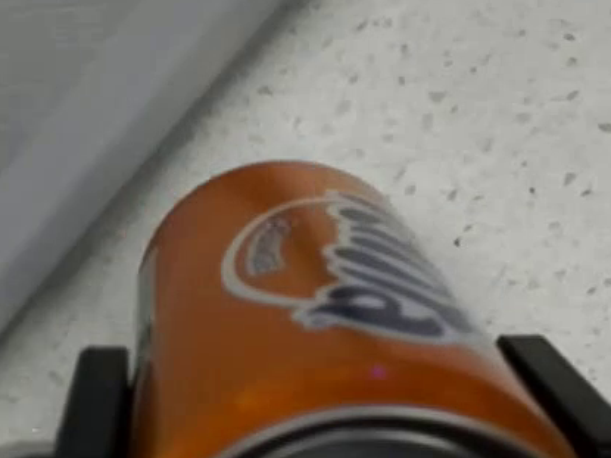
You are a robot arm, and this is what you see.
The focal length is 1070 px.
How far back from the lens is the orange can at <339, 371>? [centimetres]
13
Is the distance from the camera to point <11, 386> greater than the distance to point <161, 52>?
Yes
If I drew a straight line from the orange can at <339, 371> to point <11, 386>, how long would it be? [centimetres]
15
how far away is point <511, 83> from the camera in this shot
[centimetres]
24
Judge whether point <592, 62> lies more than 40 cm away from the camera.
No
